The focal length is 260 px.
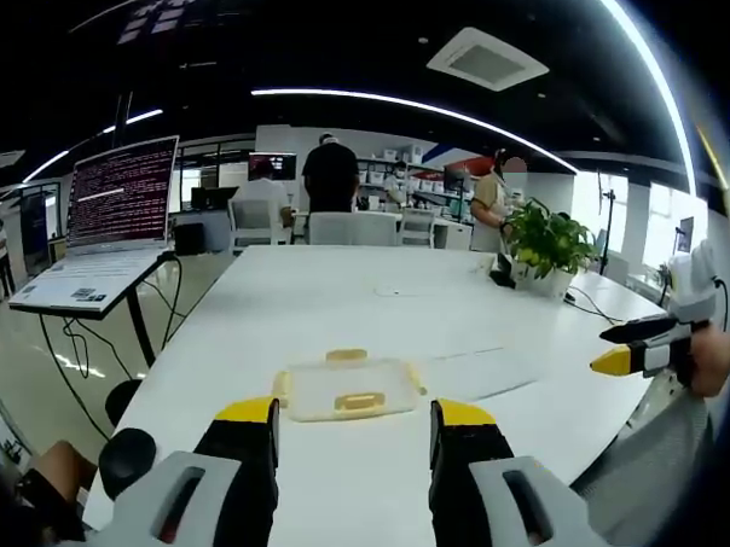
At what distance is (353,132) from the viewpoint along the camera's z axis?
17.730ft

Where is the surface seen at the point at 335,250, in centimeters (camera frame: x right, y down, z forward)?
(-12.9, -10.1, 111.2)

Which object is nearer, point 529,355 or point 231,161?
point 529,355

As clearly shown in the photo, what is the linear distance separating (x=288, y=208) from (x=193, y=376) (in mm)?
2351

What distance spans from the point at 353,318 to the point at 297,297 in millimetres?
160

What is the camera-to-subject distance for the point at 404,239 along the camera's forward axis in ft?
11.17

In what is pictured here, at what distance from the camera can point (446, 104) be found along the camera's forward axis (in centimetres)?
378.7

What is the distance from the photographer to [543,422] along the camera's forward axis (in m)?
0.25

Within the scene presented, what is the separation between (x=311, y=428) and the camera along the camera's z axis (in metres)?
0.25

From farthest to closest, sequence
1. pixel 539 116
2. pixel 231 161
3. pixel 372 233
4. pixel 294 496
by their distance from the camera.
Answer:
pixel 231 161, pixel 539 116, pixel 372 233, pixel 294 496

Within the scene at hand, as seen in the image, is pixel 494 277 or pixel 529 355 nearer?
pixel 529 355

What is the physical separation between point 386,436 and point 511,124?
5.74 metres

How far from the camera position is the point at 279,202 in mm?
2333

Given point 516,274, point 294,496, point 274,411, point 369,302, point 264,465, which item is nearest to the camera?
point 264,465

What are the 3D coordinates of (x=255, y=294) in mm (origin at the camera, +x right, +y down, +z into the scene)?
(-277, 51, 605)

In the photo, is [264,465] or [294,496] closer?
[264,465]

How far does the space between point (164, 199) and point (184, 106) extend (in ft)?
17.39

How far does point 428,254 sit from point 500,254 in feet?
1.17

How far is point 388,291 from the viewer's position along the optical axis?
26.99 inches

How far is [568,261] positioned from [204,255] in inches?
188.11

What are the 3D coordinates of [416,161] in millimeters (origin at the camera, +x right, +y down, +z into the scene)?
(1294, -2809, 5871)

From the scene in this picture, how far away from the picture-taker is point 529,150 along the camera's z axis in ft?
16.13

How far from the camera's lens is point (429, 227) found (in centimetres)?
340.0
